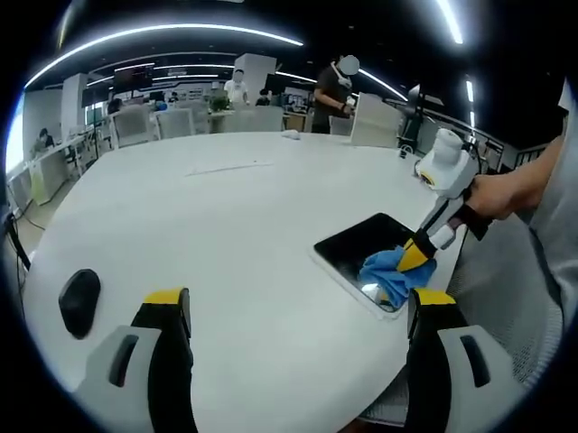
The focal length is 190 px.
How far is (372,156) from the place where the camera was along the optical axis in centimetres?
104.0

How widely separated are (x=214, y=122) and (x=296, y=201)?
2.659 meters

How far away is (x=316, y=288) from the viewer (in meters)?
0.241

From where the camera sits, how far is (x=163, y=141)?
0.877 m

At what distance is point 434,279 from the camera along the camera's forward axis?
0.883ft

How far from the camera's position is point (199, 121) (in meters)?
2.230

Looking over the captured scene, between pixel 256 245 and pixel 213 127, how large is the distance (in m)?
2.778

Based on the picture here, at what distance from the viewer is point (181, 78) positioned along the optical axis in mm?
4030

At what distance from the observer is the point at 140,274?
0.195m

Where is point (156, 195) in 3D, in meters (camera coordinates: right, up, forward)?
(-0.343, 0.049, 0.374)

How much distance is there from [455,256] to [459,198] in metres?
0.257

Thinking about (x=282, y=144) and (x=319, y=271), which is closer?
(x=319, y=271)

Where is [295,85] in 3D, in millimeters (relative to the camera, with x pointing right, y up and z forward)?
(-45, 3747, 4599)

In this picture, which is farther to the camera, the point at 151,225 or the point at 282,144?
the point at 282,144

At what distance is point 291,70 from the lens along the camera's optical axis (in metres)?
4.292

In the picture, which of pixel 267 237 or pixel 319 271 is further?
pixel 267 237

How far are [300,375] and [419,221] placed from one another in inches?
18.22

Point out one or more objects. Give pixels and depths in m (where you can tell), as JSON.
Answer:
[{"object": "cloth", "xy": [390, 276], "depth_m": 0.235}, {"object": "black computer mouse", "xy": [79, 302]}, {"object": "white round table", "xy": [226, 216], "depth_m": 0.346}, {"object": "mirror", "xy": [357, 244]}]
